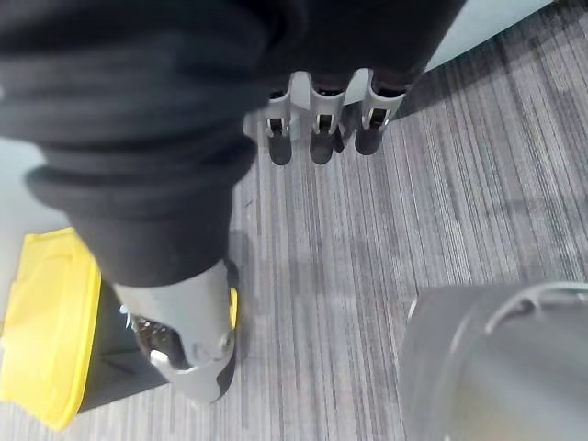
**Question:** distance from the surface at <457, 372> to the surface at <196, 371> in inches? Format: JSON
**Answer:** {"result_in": 5.9}

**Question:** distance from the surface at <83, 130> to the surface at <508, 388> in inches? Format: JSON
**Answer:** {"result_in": 7.0}

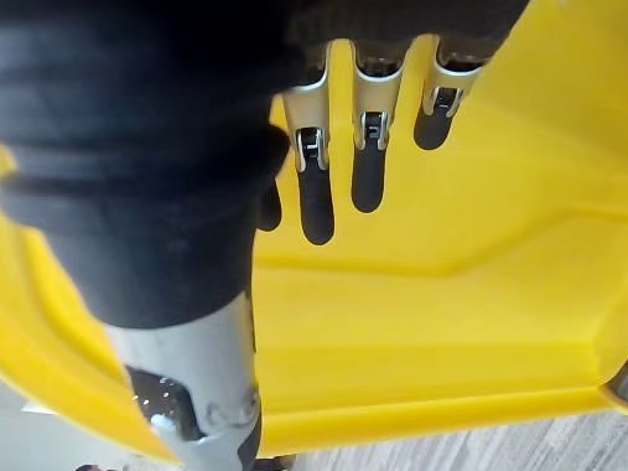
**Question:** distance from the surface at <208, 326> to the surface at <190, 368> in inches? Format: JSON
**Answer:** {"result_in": 0.4}

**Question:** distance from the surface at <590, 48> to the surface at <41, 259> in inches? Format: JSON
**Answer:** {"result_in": 10.1}

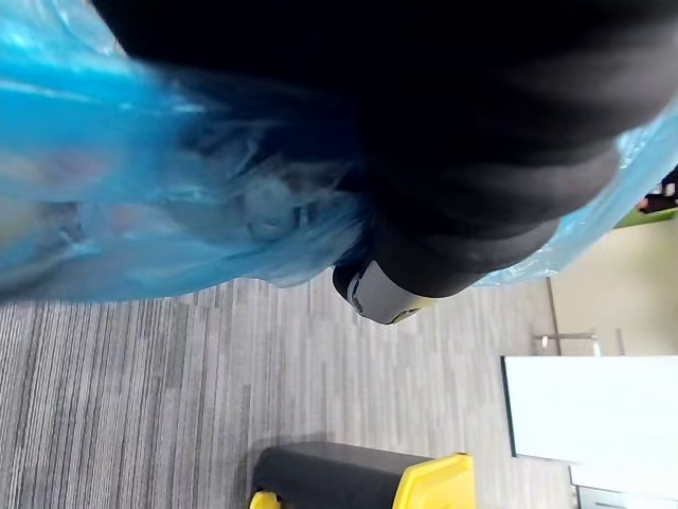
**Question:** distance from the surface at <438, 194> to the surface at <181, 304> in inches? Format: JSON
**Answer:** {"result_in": 30.1}

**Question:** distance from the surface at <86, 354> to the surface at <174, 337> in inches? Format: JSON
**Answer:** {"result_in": 6.0}

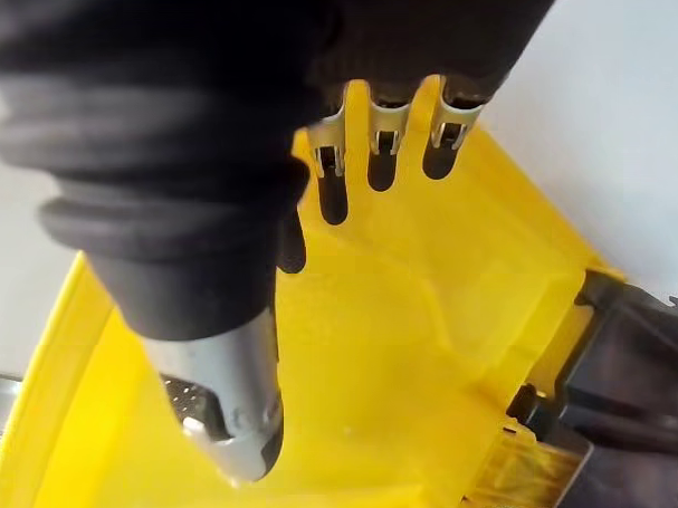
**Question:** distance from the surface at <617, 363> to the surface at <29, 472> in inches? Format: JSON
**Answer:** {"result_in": 15.9}

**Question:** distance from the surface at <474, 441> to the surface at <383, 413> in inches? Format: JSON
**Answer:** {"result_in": 3.1}

